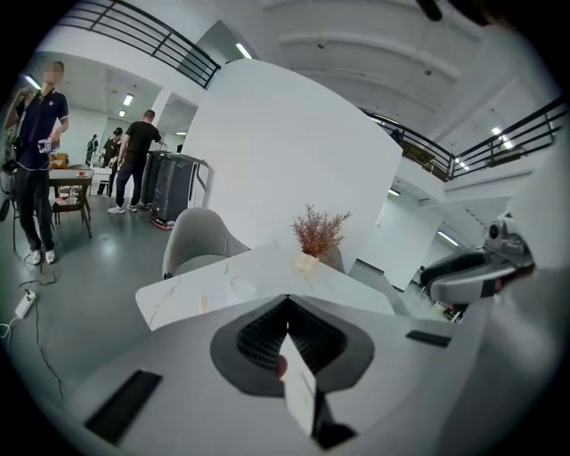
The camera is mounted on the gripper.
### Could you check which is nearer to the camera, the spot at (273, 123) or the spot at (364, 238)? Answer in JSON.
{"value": "spot at (364, 238)"}

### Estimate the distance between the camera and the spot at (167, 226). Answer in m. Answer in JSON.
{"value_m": 1.55}

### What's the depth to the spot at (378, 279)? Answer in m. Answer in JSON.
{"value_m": 3.23}

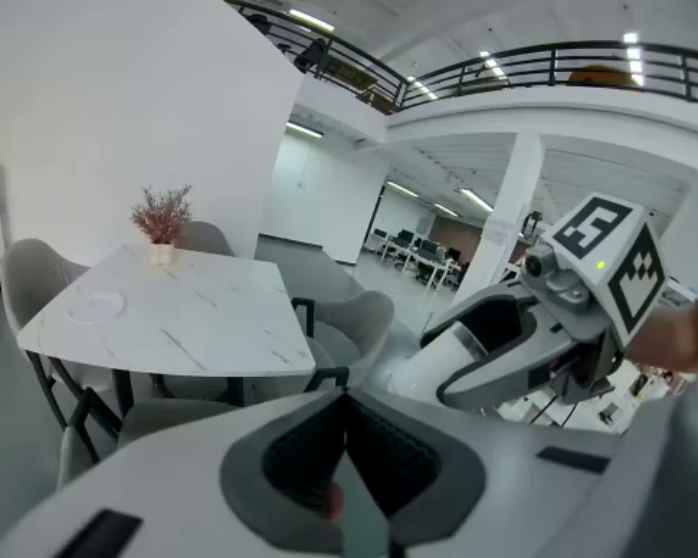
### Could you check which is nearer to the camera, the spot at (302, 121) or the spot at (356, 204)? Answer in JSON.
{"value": "spot at (302, 121)"}

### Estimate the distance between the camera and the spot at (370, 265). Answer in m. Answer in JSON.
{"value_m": 5.57}

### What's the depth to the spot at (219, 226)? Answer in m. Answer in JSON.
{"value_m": 1.53}

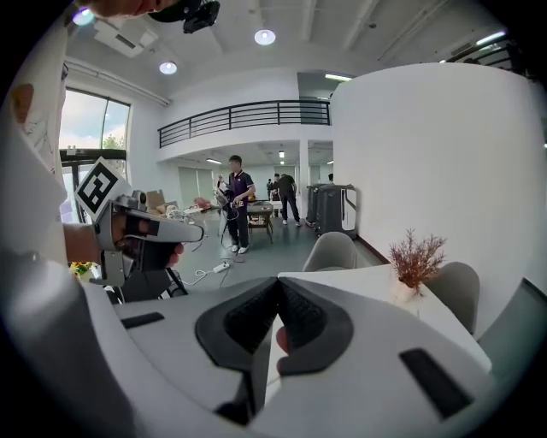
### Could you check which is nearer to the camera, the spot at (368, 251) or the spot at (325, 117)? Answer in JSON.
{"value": "spot at (368, 251)"}

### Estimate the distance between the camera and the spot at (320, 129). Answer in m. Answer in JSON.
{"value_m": 3.25}

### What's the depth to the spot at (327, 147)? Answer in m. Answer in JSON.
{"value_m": 4.02}

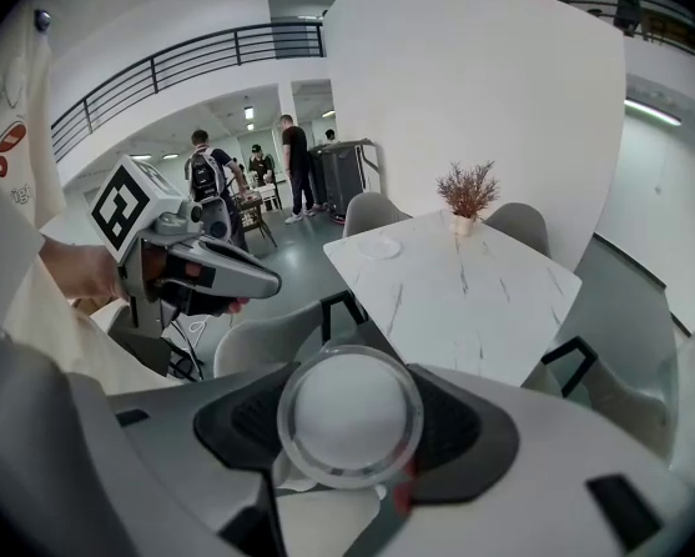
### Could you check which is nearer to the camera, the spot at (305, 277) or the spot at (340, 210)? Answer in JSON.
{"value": "spot at (305, 277)"}

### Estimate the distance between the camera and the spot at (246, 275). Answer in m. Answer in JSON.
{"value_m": 0.16}

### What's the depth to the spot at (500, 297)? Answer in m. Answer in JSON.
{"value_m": 0.42}

